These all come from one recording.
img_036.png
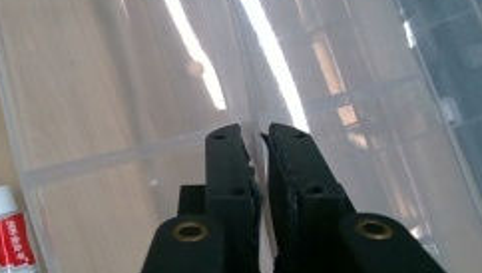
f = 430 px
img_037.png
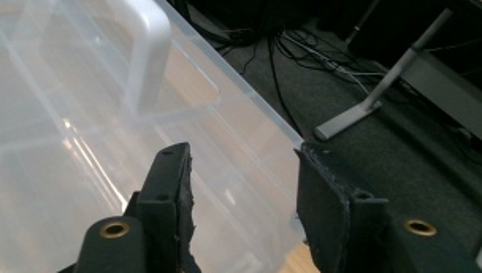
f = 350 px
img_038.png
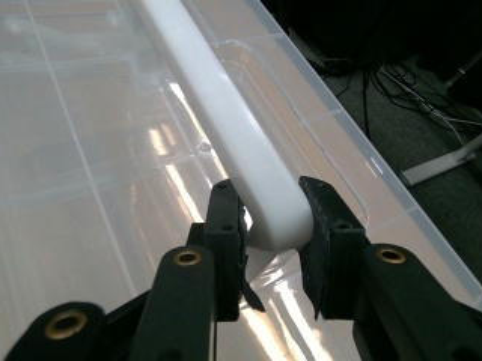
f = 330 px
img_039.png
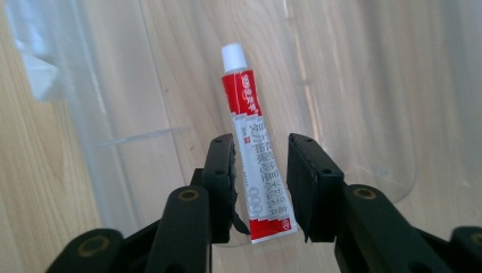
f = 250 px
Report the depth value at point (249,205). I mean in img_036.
about 8.0 cm

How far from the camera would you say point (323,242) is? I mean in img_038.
about 7.9 cm

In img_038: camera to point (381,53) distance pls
about 160.2 cm

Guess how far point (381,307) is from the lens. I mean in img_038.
about 6.1 cm

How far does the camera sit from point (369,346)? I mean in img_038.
about 6.8 cm

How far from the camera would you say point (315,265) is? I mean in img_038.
about 8.3 cm

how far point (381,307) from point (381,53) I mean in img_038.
about 180.2 cm

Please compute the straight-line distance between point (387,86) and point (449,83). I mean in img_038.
about 40.7 cm

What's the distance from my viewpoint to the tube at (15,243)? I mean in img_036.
about 23.1 cm

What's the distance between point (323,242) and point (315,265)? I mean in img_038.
about 0.8 cm

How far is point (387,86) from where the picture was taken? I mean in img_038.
about 167.0 cm

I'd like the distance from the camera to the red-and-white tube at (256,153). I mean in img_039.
about 15.1 cm

